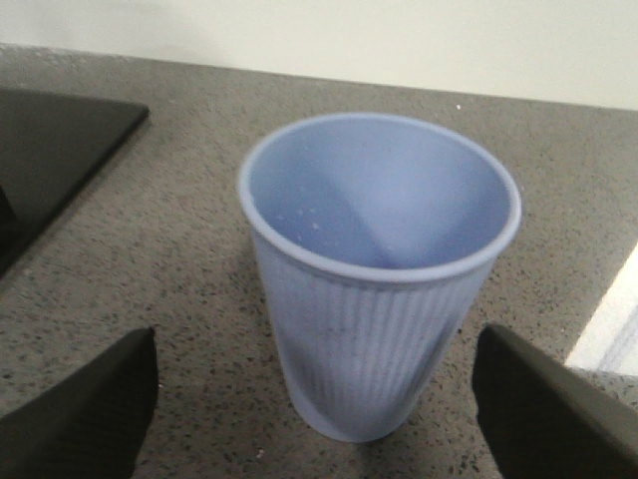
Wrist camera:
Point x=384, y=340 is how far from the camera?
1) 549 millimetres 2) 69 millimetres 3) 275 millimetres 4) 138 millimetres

4

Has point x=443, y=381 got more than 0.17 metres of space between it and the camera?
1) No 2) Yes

2

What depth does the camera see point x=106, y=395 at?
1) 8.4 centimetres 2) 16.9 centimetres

1

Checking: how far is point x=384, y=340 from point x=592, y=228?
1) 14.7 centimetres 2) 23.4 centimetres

2

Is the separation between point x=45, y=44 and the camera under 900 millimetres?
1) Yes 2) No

1

